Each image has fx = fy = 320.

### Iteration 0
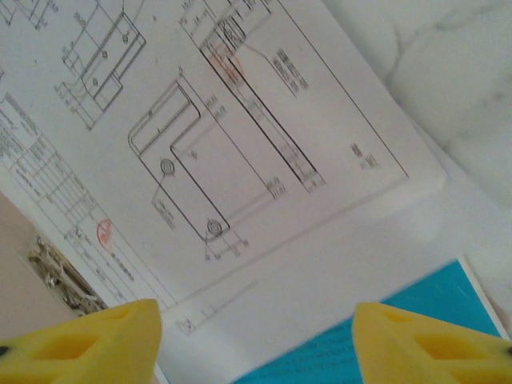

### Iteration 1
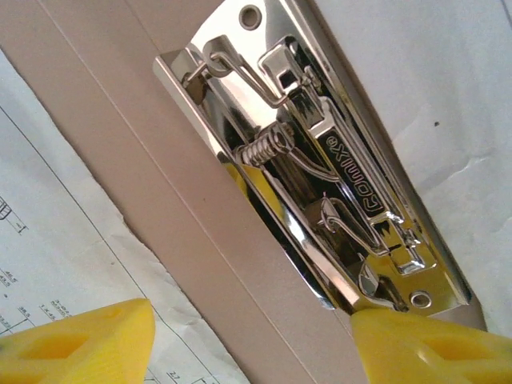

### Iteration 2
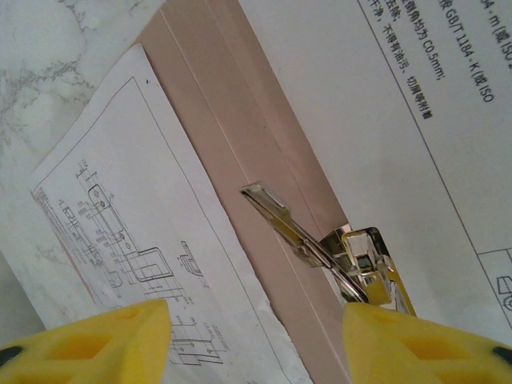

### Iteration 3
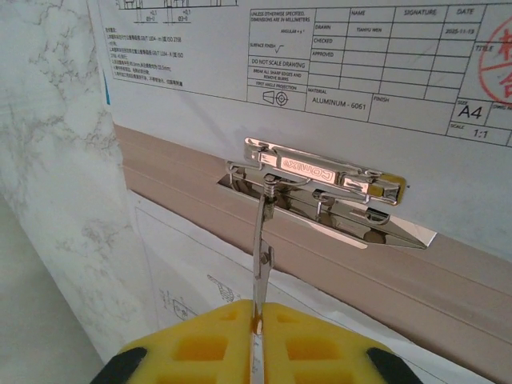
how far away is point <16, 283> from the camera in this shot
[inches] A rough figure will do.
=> 24 in
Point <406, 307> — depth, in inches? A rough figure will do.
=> 5 in
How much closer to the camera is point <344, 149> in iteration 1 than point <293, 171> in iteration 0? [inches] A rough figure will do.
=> 3 in
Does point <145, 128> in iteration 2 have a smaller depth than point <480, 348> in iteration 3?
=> nope
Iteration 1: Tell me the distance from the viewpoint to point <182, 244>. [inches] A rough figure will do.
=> 4 in
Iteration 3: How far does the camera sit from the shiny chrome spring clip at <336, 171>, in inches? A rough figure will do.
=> 5 in
